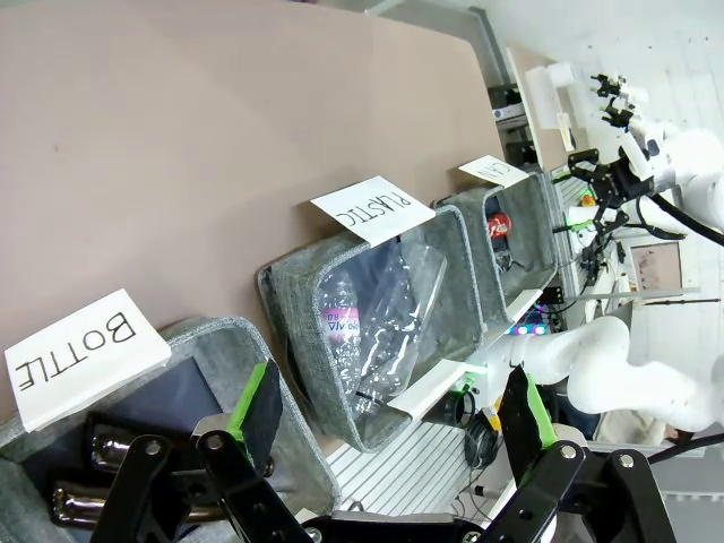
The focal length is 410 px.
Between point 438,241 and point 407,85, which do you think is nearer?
point 438,241

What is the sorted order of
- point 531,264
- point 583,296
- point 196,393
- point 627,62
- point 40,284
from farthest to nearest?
point 627,62
point 583,296
point 531,264
point 196,393
point 40,284

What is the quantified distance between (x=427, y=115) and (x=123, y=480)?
0.715 meters

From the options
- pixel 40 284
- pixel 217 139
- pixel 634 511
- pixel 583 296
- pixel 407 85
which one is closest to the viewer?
pixel 634 511

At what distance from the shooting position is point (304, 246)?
49.1 centimetres

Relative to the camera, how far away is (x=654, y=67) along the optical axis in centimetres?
213.7

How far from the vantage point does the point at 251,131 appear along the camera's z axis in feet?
1.448

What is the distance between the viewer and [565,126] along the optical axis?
6.139 ft

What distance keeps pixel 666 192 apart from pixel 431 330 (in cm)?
52.9

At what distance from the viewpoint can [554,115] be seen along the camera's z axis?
5.829 ft

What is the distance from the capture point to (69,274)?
30.0 centimetres

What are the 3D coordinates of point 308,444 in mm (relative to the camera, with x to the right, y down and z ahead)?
(-49, 151, 349)

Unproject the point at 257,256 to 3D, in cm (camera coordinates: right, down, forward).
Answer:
(-11.5, -2.3, 44.3)

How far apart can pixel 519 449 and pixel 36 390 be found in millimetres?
307

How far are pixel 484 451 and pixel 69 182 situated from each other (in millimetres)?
1089

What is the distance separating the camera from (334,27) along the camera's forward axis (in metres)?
0.538

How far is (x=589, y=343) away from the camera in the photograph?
74.9 centimetres

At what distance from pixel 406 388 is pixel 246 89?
0.432 meters

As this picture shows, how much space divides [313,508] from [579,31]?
3402mm

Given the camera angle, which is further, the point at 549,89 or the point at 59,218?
the point at 549,89

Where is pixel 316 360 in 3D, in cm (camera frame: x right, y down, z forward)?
(-4.5, 8.2, 40.0)

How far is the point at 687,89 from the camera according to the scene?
2.017m

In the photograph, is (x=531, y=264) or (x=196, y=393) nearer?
(x=196, y=393)
